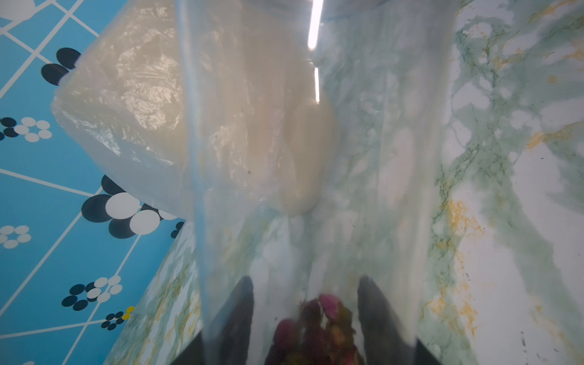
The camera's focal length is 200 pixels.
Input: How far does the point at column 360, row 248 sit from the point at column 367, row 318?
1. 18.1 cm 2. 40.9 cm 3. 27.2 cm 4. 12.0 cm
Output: 1
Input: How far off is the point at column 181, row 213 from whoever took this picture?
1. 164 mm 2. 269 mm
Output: 1
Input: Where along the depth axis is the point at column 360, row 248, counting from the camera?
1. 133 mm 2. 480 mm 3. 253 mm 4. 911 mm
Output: 3
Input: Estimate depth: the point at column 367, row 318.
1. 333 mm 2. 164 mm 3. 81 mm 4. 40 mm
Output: 3
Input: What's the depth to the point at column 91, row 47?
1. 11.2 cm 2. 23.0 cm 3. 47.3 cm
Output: 1
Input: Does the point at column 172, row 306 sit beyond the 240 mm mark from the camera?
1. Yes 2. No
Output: 1
